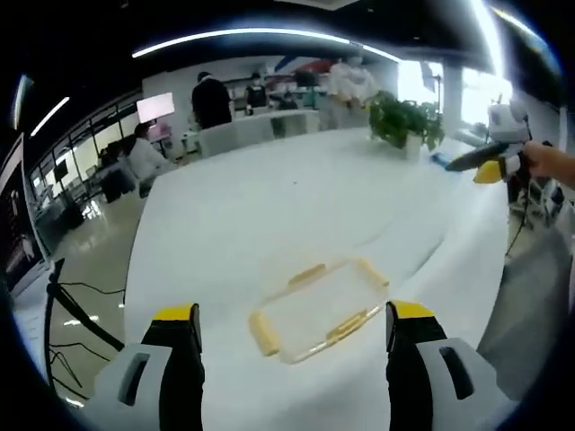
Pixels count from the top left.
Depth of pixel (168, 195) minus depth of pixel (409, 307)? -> ~51.4 cm.
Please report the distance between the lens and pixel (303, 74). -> ~413.0 cm.
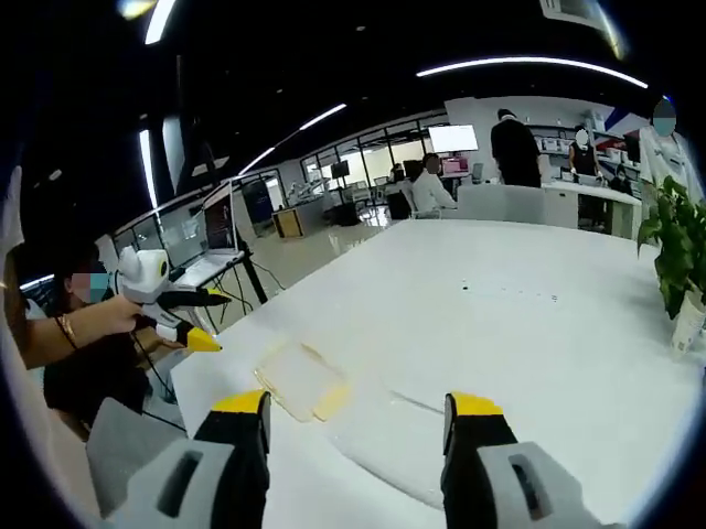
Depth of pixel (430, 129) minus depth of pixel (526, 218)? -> ~150.8 cm.
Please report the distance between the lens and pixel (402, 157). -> ~486.8 cm.
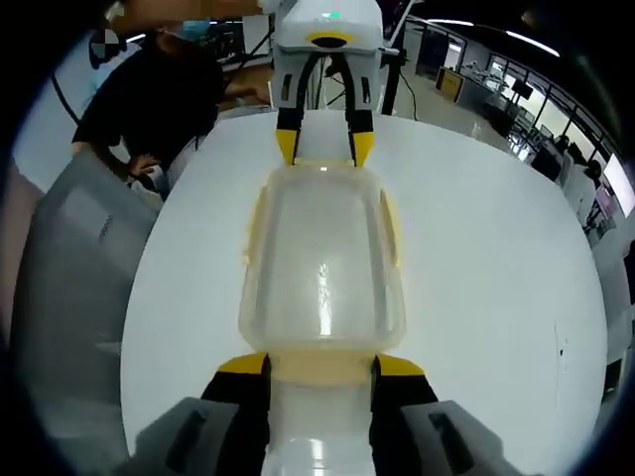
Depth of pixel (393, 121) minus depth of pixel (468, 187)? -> ~8.7 cm.
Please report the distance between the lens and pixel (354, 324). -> ~16.0 cm.
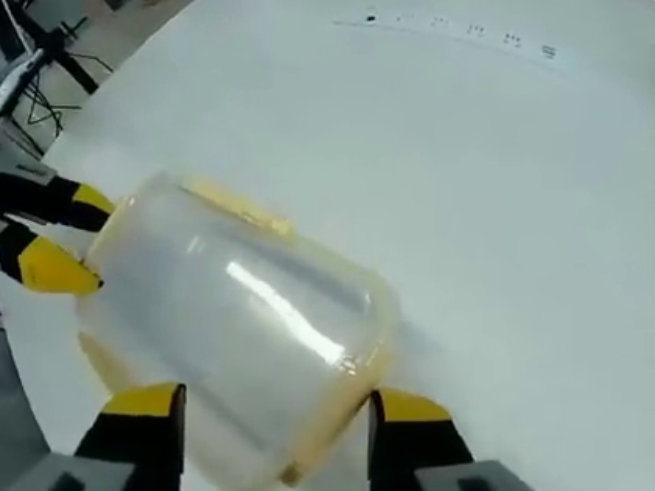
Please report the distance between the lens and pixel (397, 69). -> ~27.4 cm.
